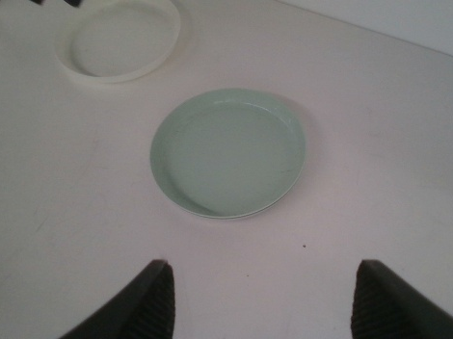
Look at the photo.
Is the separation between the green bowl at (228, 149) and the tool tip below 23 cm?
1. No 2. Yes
1
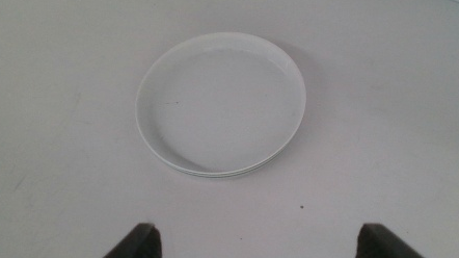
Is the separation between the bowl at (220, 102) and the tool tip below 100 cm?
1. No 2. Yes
2
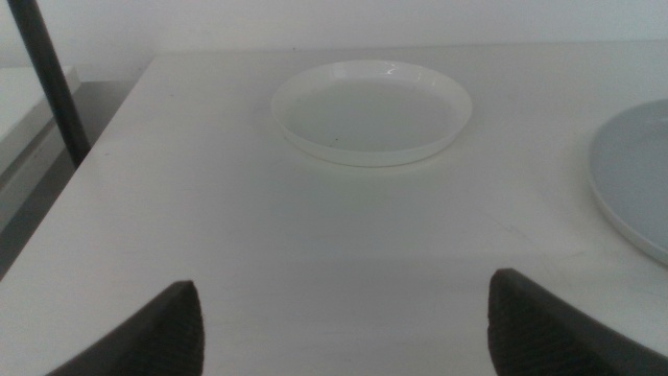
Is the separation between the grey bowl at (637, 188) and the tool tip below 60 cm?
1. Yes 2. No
1
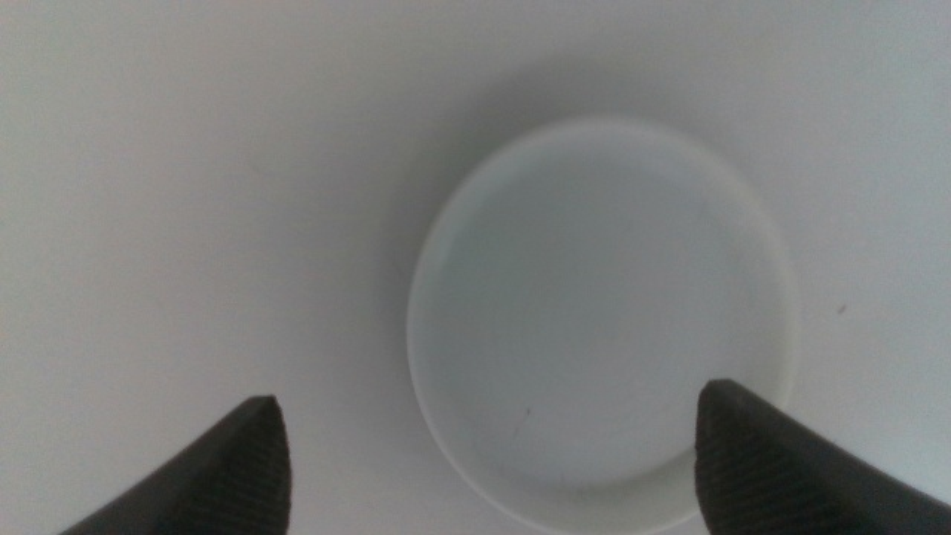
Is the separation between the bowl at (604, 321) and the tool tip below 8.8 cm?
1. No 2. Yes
1
